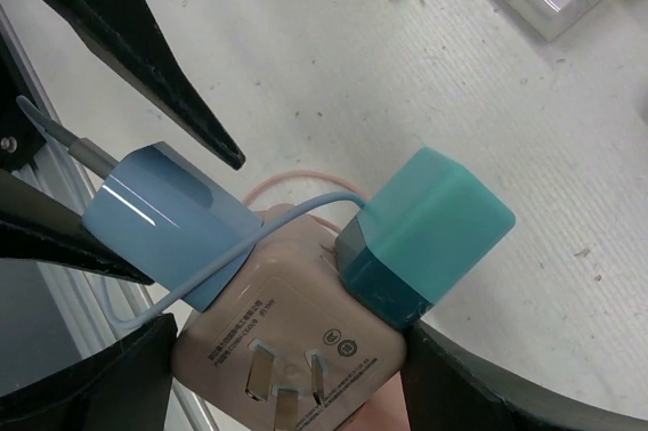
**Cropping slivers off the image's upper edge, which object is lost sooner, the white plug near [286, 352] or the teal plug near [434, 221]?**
The teal plug.

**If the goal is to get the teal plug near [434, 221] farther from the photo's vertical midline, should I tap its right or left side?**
Left.

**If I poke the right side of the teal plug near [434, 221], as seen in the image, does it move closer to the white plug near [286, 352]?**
Yes.

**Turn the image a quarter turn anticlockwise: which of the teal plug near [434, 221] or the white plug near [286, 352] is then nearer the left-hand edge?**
The teal plug.

